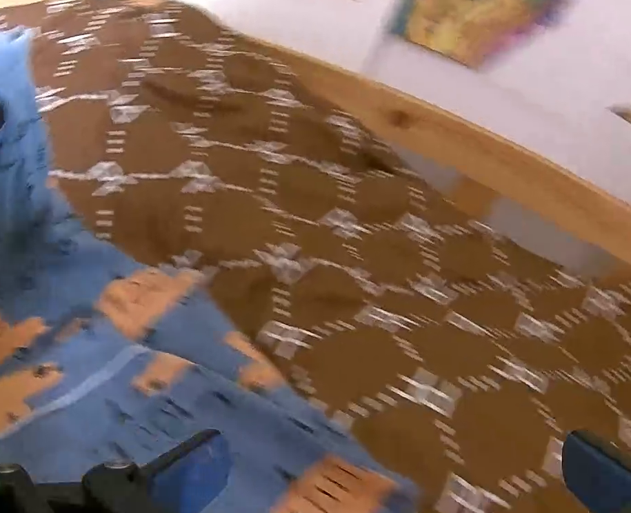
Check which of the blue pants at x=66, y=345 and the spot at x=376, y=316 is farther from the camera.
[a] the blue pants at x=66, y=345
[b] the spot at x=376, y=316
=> [b] the spot at x=376, y=316
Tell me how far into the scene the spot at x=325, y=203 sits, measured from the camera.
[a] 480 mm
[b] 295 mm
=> [a] 480 mm
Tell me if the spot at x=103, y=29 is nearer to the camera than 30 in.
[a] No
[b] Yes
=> [b] Yes
